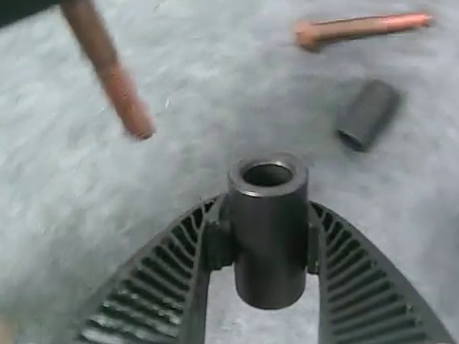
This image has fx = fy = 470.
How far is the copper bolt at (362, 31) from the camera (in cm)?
26.2
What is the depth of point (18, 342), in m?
0.23
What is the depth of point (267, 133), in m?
0.26
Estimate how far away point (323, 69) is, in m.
0.27
